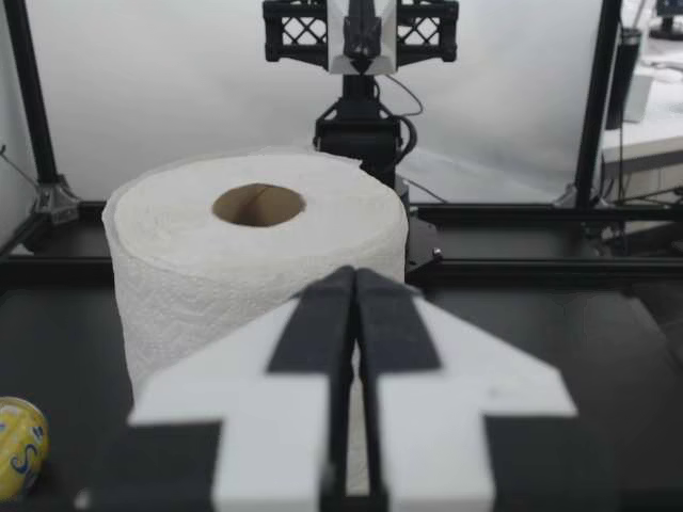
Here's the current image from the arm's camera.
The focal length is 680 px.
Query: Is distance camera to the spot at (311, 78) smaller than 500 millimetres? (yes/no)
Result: No.
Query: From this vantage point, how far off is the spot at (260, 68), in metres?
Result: Around 0.818 metres.
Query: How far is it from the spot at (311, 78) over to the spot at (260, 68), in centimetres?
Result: Around 6.1 centimetres.
